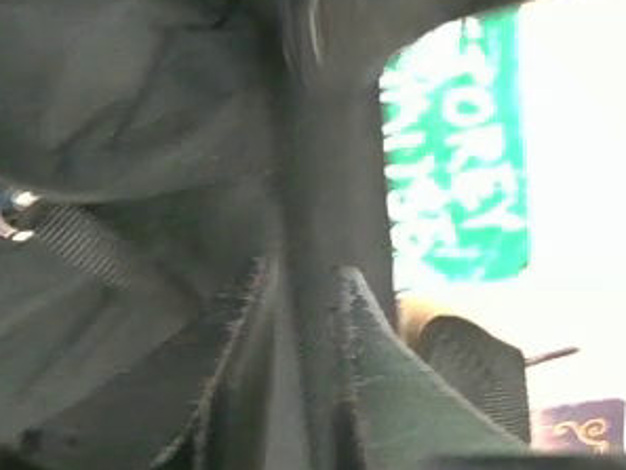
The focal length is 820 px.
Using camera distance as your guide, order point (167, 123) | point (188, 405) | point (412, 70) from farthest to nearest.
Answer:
point (412, 70) > point (167, 123) > point (188, 405)

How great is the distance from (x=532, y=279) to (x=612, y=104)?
0.06 m

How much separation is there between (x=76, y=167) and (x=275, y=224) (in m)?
0.05

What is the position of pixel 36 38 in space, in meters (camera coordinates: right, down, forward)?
(-0.061, -0.043, 0.180)

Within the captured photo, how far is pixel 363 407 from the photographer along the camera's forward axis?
86mm

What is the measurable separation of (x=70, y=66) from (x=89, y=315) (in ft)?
0.18

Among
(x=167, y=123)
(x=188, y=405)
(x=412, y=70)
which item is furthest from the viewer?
(x=412, y=70)

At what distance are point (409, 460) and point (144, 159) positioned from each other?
0.11 meters

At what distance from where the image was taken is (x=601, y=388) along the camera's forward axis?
0.979 ft

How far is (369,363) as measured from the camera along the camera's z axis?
0.324 ft

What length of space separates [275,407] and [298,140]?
0.207 ft

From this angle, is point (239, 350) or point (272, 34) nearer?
point (239, 350)

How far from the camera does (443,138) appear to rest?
233 mm

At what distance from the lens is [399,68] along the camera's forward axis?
22.5cm

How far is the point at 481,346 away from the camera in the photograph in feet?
0.79

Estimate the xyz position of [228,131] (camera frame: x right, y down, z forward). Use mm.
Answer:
(-18, -22, 172)

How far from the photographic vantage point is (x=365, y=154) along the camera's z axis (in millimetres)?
194

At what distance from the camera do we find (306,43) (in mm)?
125

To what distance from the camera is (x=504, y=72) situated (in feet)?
0.76

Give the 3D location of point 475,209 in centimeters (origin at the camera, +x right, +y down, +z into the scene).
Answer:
(4.8, -0.8, 24.1)

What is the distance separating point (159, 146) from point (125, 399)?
90 millimetres

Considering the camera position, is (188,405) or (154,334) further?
(154,334)
